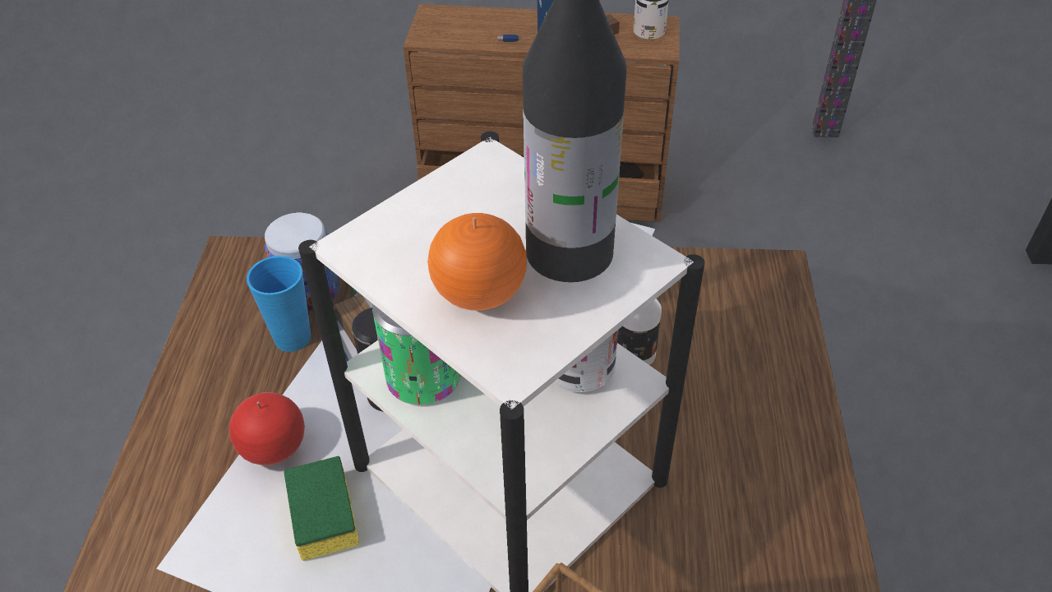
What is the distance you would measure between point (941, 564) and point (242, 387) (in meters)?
1.277

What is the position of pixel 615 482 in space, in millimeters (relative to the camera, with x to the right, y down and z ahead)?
(100, 206, 1054)

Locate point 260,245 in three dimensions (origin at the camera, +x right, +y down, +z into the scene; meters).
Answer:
(-0.374, -0.071, 1.341)

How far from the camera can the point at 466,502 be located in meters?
1.039

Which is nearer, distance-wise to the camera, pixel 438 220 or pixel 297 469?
pixel 438 220

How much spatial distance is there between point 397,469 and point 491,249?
425mm

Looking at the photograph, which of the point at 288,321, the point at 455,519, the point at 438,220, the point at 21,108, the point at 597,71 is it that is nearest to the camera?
the point at 597,71

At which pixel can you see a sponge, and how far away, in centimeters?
[320, 508], 100.4 centimeters

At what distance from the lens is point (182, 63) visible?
2.875 meters

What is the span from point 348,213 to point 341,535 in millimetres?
1497

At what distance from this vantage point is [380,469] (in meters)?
1.070

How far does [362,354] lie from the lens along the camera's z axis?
968 mm

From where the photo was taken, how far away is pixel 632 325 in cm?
112.1

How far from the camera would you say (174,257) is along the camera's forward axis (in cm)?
229.0

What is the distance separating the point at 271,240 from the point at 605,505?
20.60 inches

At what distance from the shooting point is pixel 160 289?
2.218 metres

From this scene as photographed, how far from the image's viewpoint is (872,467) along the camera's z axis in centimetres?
185.4

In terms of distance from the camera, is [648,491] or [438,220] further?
[648,491]
